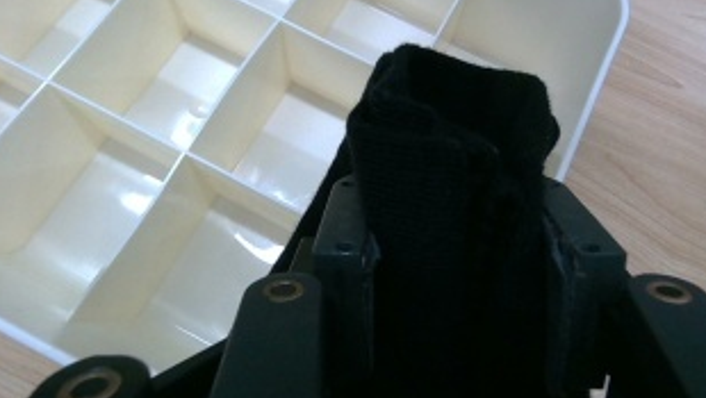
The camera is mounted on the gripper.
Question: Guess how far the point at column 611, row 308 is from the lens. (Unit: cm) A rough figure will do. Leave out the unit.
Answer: 7

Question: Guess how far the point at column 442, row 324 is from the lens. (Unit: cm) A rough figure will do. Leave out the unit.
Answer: 8

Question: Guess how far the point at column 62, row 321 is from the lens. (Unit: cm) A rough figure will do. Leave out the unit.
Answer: 16

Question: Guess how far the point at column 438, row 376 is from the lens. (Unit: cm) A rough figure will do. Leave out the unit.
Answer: 9

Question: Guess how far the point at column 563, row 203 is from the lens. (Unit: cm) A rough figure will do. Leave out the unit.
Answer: 9

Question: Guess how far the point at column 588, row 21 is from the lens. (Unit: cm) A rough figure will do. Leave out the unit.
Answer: 18

